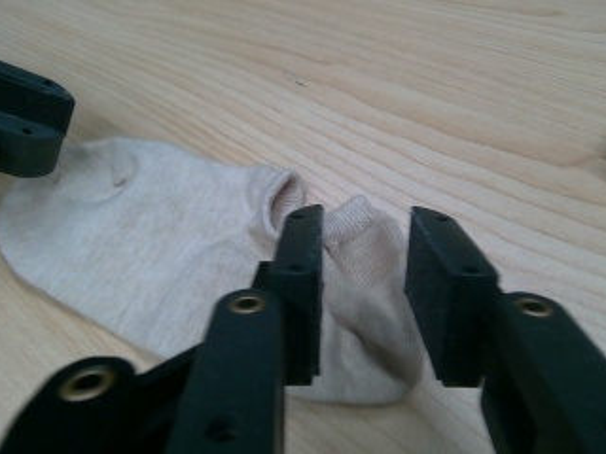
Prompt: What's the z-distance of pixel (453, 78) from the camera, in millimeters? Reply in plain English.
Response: Roughly 194 mm from the viewpoint.

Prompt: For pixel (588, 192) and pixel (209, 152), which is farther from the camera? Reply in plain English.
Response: Pixel (209, 152) is the more distant one.

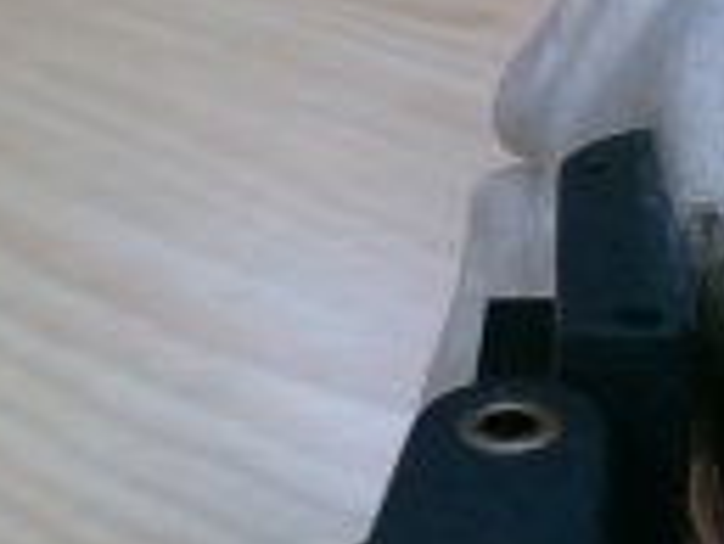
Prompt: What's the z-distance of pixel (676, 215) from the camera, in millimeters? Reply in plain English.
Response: Roughly 92 mm from the viewpoint.

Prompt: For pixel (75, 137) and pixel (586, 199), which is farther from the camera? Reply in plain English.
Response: Pixel (75, 137) is the more distant one.

